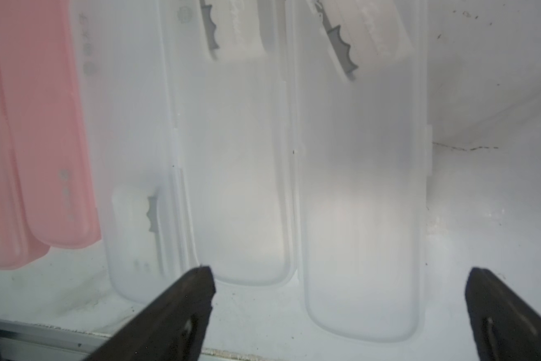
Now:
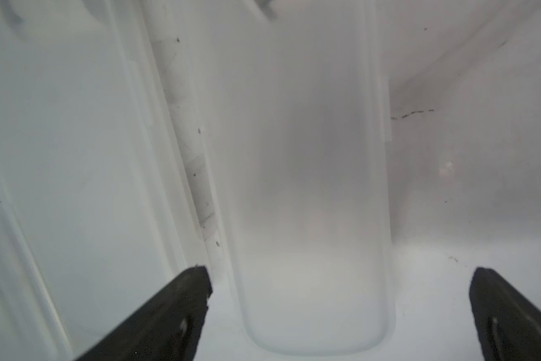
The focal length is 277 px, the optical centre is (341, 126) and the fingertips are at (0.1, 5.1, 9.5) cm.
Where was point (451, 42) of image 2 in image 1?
[518, 97]
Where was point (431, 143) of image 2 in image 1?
[490, 175]
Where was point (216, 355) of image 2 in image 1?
[288, 318]
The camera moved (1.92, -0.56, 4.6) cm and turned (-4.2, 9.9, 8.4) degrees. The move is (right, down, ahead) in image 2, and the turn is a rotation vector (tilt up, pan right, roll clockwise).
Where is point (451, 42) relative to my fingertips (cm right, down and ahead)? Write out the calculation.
Same point in image 1: (518, 97)
Lens distortion: small, but non-square pixels can throw off triangulation
Depth ≈ 11.1 cm
Right of the camera ≈ 4.4 cm
Down from the camera ≈ -3.1 cm
From the fingertips = (right, down, depth) - fingertips = (4.4, -3.1, 11.1) - (0.1, 5.1, 9.5) = (4.3, -8.2, 1.6) cm
Between the fingers? no
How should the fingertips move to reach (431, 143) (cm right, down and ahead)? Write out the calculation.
Same point in image 1: (490, 175)
Lens distortion: small, but non-square pixels can throw off triangulation
Depth ≈ 12.1 cm
Right of the camera = (x - centre x) * depth / focal length = (431 - 341) * 12.1 / 277 = 3.9 cm
Down from the camera = (y - centre y) * depth / focal length = (143 - 126) * 12.1 / 277 = 0.7 cm
From the fingertips = (right, down, depth) - fingertips = (3.9, 0.7, 12.1) - (0.1, 5.1, 9.5) = (3.8, -4.4, 2.6) cm
Between the fingers? no
